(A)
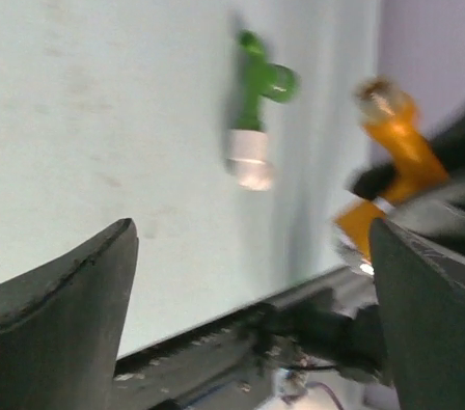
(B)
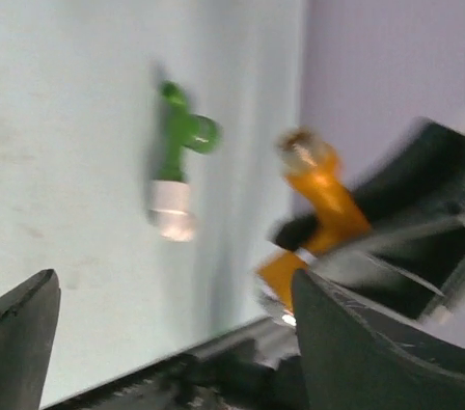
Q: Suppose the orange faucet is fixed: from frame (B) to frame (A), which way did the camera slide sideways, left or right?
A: Left.
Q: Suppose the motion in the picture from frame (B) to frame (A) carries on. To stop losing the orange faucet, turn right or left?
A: Right.
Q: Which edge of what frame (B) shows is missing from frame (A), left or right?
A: Right.
